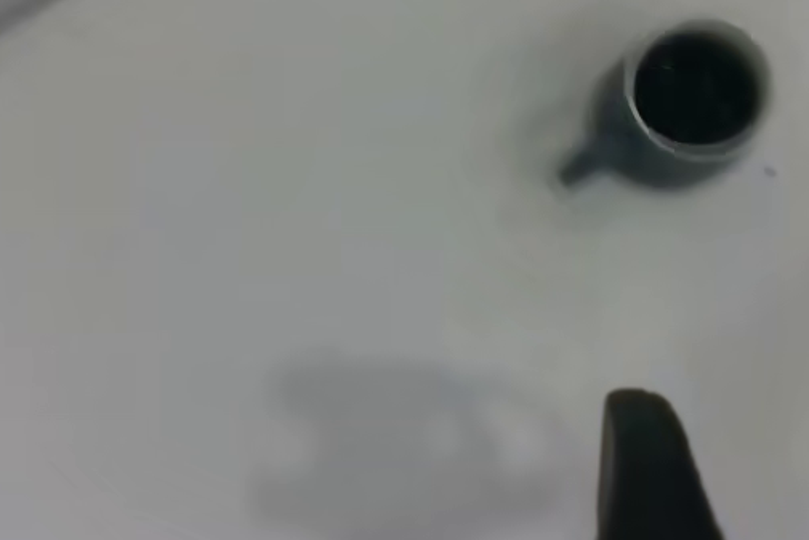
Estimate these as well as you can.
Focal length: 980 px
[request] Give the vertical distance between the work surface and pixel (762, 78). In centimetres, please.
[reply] 8.4 centimetres.
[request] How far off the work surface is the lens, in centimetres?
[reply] 59.5 centimetres.
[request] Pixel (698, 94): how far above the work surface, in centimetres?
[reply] 5.8 centimetres.
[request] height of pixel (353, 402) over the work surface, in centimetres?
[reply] 0.0 centimetres.
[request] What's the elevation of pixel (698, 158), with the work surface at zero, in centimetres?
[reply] 8.5 centimetres.
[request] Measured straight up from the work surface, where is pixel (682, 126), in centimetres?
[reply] 5.8 centimetres.
